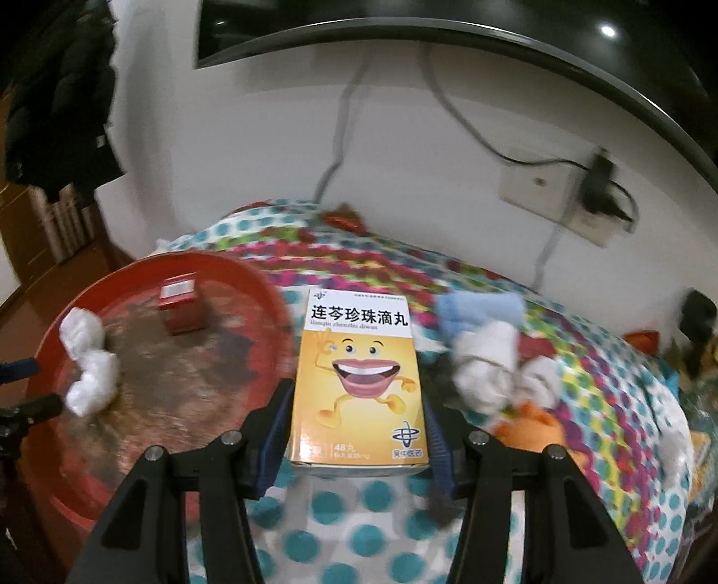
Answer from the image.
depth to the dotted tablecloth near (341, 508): 15.3 cm
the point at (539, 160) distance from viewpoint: 25.1 cm
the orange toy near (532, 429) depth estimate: 15.4 cm
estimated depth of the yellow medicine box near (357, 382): 11.1 cm
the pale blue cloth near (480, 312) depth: 26.3 cm
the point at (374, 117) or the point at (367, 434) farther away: The point at (374, 117)
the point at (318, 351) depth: 11.9 cm
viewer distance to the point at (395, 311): 13.6 cm
